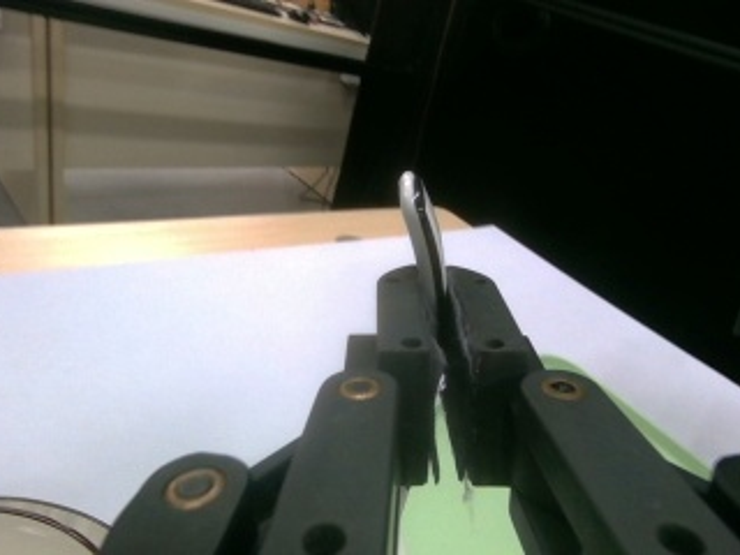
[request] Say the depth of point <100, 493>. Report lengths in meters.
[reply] Approx. 0.248m
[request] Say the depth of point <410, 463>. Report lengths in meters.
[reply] Approx. 0.081m
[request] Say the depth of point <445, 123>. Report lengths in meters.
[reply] Approx. 1.566m
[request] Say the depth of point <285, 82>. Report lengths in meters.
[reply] Approx. 1.610m
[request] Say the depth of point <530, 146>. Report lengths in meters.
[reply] Approx. 1.345m
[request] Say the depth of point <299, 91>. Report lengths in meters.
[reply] Approx. 1.661m
